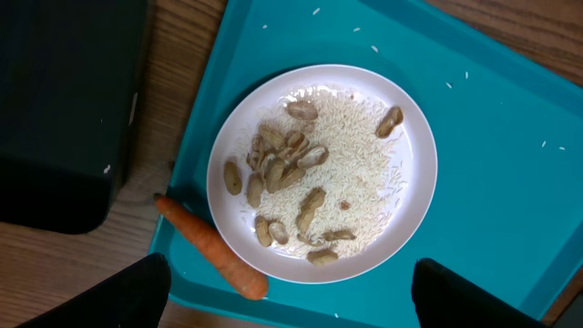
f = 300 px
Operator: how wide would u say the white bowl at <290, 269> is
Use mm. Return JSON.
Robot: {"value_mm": 184}
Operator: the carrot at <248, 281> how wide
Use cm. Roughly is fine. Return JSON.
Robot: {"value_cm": 2}
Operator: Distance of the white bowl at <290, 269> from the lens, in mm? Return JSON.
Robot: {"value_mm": 263}
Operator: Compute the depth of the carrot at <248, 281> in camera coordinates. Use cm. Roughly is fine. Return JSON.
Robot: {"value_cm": 25}
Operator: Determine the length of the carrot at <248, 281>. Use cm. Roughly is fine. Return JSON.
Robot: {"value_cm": 12}
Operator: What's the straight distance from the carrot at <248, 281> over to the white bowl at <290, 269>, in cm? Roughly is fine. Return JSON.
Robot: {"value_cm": 4}
